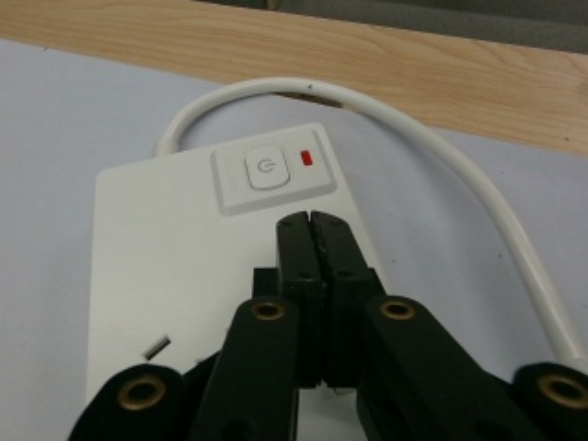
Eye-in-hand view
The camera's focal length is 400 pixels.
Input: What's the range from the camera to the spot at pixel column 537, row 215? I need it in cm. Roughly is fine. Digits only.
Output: 15
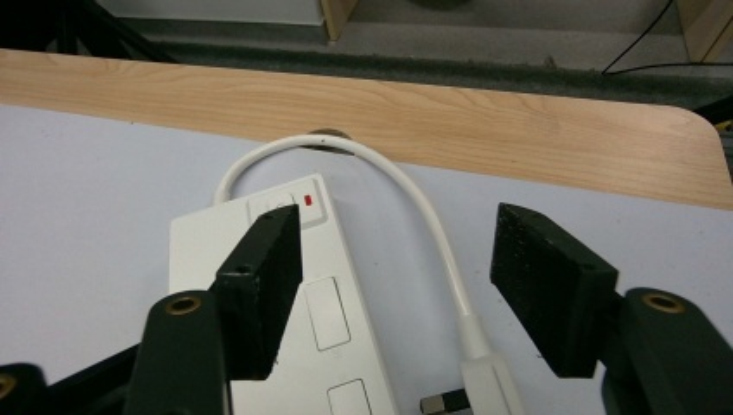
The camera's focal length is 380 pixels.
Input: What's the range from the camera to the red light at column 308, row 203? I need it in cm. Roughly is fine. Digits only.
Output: 19
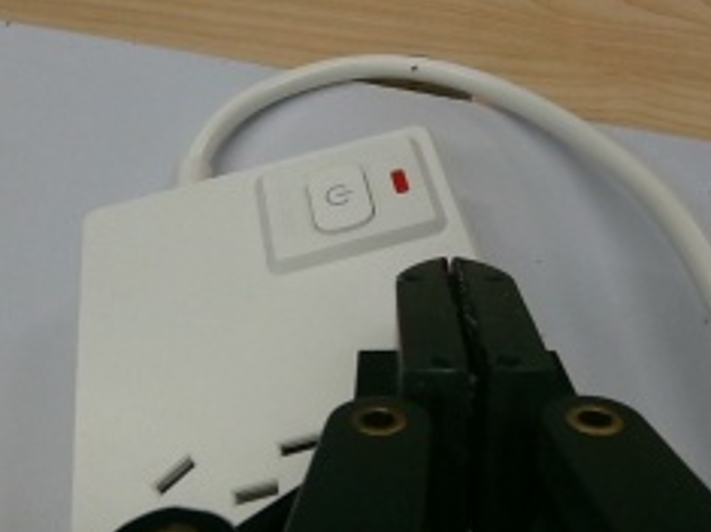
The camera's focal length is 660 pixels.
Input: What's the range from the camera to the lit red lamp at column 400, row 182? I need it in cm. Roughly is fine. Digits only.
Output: 14
